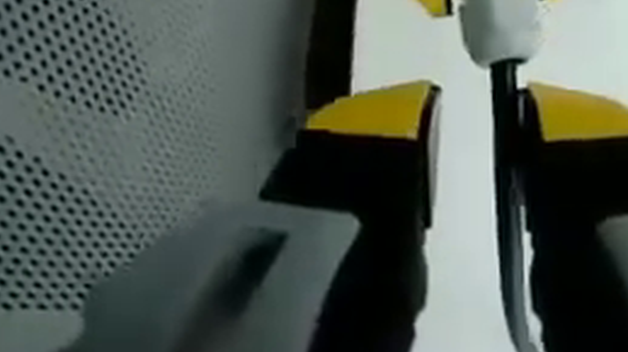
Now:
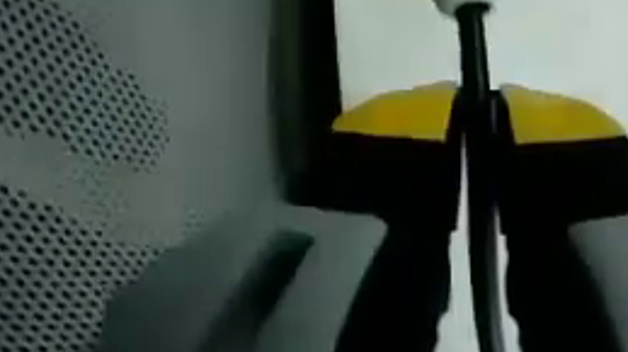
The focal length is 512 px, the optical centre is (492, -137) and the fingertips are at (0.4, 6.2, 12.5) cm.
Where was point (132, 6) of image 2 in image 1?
out of view
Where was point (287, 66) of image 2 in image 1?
[297, 68]
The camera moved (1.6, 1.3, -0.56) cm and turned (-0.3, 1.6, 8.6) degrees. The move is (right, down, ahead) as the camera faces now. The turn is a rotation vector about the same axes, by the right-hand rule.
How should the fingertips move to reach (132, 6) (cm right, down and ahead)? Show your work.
Match in image 1: out of view, so can't triangulate
Depth ≈ 18.6 cm
Right of the camera ≈ -16.5 cm
Down from the camera ≈ 6.6 cm
From the fingertips = (right, down, depth) − fingertips = (-16.5, 6.6, 18.6) − (0.4, 6.2, 12.5) = (-16.9, 0.4, 6.1) cm
Is that point where the fingertips would close? no
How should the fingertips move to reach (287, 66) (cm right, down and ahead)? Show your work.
Match in image 1: (297, 68)
Lens distortion: too large to triangulate
Depth ≈ 19.8 cm
Right of the camera ≈ -8.9 cm
Down from the camera ≈ 8.9 cm
From the fingertips = (right, down, depth) − fingertips = (-8.9, 8.9, 19.8) − (0.4, 6.2, 12.5) = (-9.3, 2.7, 7.3) cm
Is that point where the fingertips would close? no
